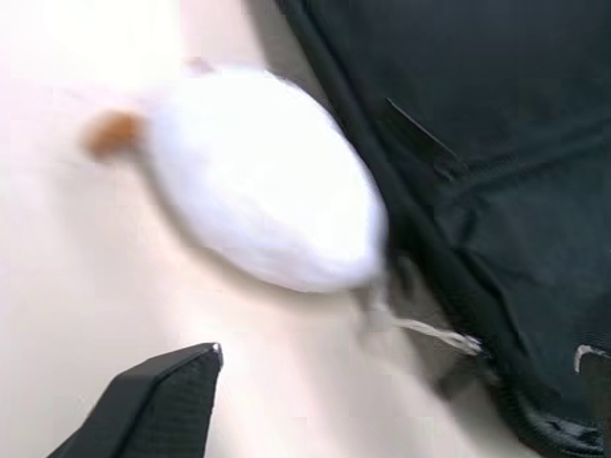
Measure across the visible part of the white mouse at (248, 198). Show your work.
Physical size: about 5.9 cm
Endpoints: (194, 236), (341, 134)
Size in the image = sqrt((341 - 194)^2 + (236 - 134)^2) = 179 px
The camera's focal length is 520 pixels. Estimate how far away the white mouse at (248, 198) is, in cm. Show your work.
Distance from the camera = focal length * physical size / size in the image = 520 * 5.9 / 179 = 17.1 cm
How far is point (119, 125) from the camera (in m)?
0.185
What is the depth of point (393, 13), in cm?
19.7
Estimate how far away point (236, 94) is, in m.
0.174
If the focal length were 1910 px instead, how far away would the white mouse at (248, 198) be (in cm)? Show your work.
Distance from the camera = focal length * physical size / size in the image = 1910 * 5.9 / 179 = 63.0 cm
